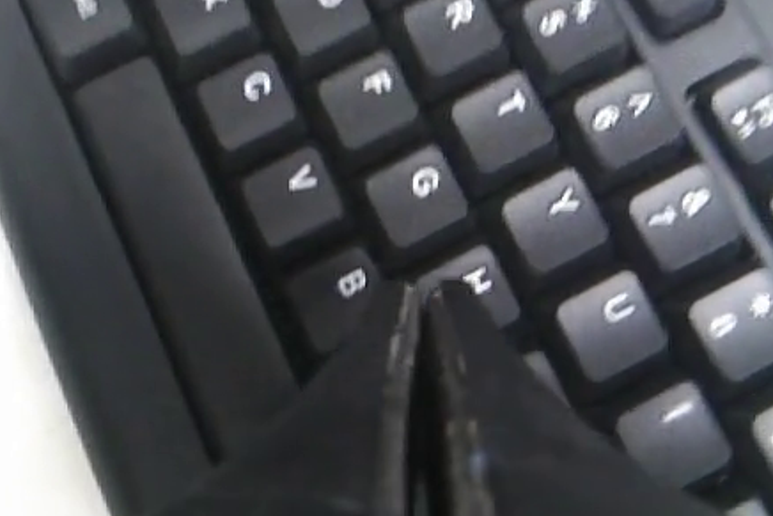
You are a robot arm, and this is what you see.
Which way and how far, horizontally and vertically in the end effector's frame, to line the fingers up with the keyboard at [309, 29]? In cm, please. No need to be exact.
2cm left / 4cm up

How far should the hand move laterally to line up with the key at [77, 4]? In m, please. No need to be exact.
0.06m left

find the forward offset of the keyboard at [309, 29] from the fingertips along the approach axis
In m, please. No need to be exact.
0.05m

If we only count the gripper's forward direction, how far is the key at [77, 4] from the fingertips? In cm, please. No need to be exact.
6cm

